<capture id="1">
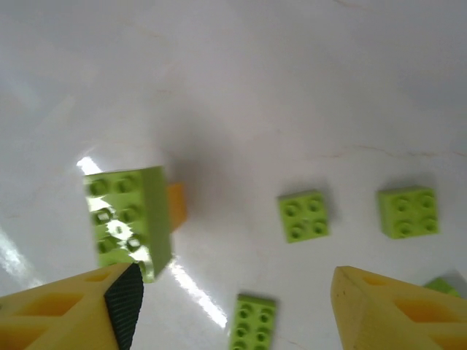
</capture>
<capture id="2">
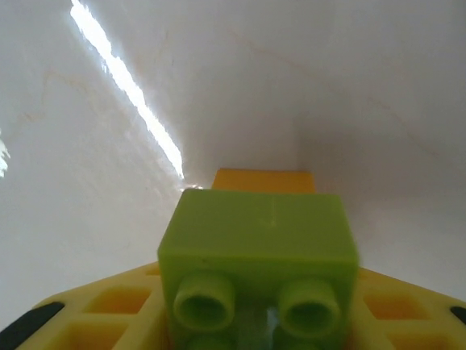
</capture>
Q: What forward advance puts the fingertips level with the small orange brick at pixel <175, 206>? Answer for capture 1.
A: 112 millimeters
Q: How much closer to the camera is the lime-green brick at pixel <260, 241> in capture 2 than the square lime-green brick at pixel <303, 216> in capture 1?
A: 144 millimeters
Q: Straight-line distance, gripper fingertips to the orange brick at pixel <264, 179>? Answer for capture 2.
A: 28 millimeters
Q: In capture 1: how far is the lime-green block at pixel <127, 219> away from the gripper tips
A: 83 millimeters
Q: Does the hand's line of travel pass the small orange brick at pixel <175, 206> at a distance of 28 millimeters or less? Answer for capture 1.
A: No
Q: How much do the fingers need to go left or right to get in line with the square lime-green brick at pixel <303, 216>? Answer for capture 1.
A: Right by 48 millimeters
